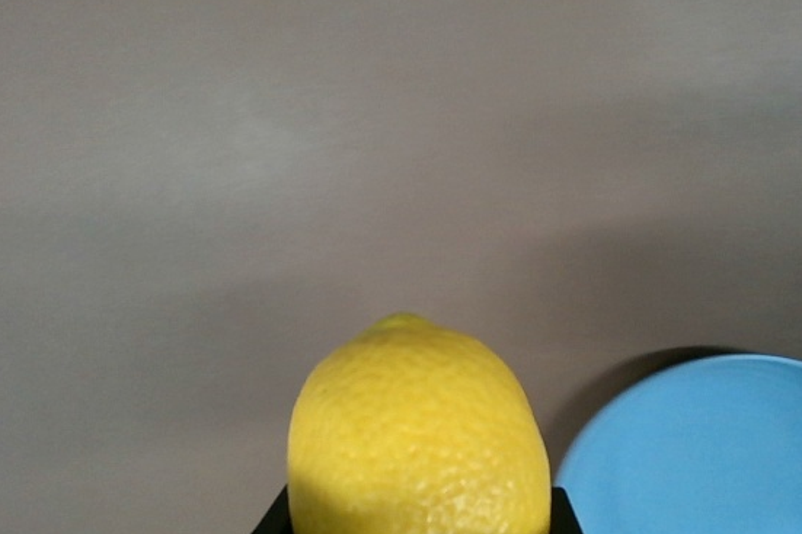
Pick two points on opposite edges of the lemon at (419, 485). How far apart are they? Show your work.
Real span ≈ 5.9 cm
Edge pixels: (288, 485), (549, 485)
Apparent span = 549 − 288 = 261 px
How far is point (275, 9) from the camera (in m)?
0.284
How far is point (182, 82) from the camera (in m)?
0.295
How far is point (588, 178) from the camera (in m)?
0.304
